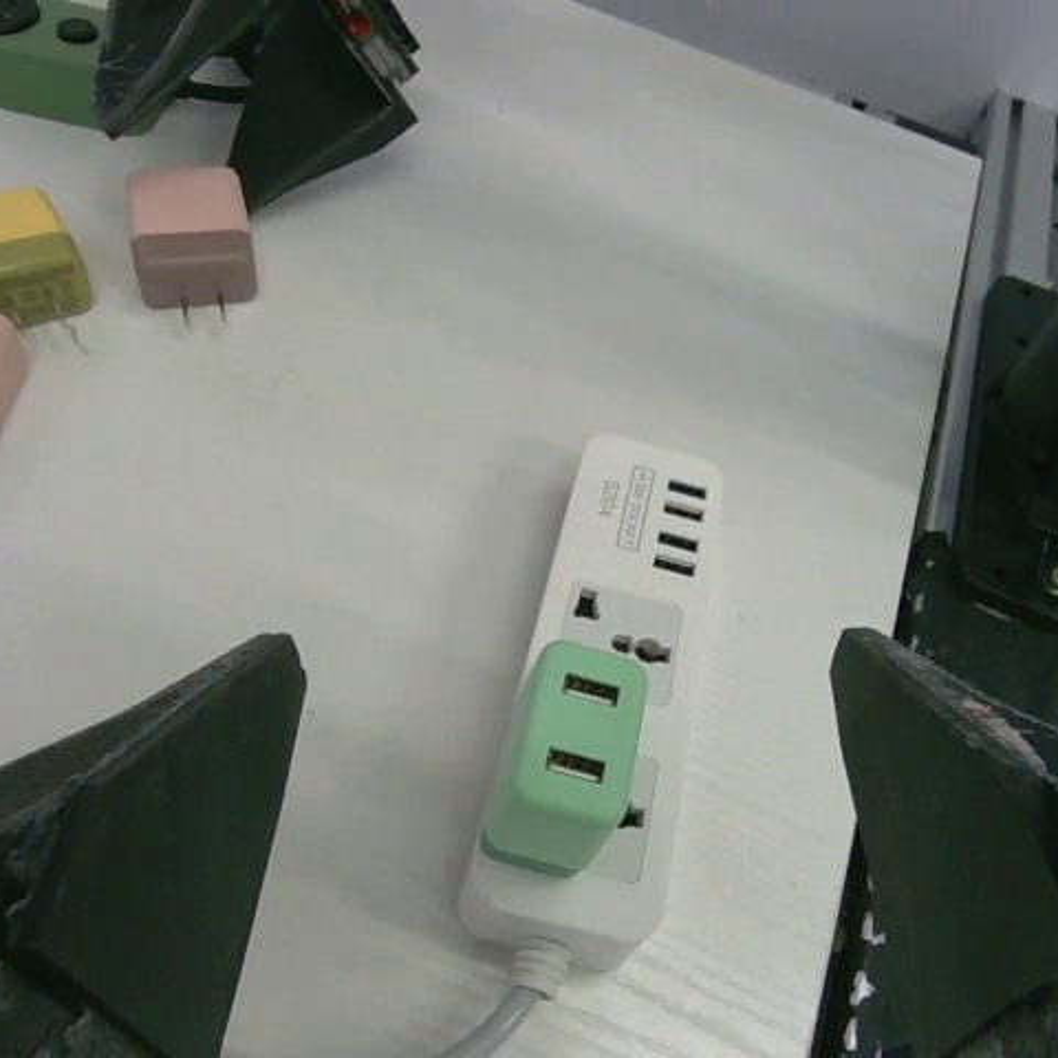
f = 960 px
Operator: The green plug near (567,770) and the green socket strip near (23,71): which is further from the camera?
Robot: the green socket strip
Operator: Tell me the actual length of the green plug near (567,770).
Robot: 5.1 cm
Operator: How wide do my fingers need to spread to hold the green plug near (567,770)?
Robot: 2.6 cm
